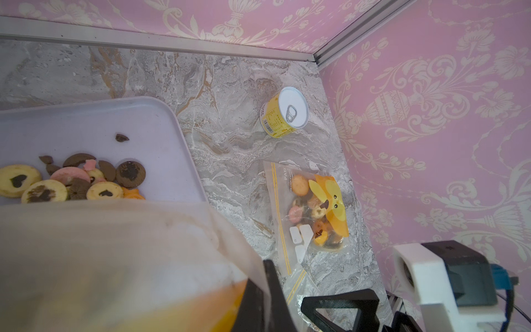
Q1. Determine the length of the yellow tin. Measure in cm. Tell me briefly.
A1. I'd say 9.5 cm.

